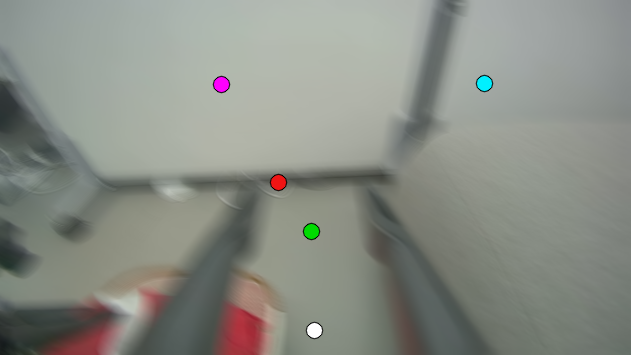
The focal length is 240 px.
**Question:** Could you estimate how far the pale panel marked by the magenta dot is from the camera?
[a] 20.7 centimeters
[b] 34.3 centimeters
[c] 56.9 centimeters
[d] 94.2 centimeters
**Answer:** c

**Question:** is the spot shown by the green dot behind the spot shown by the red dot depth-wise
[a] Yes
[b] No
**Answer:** b

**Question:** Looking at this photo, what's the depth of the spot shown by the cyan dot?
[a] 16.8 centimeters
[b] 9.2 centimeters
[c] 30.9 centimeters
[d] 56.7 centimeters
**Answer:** d

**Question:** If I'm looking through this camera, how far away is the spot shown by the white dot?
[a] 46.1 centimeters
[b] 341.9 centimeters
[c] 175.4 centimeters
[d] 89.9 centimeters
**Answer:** a

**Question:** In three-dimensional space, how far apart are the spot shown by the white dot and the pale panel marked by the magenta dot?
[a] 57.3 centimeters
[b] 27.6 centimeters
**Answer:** a

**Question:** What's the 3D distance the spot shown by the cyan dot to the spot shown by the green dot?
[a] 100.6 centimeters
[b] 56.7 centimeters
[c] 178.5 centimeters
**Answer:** b

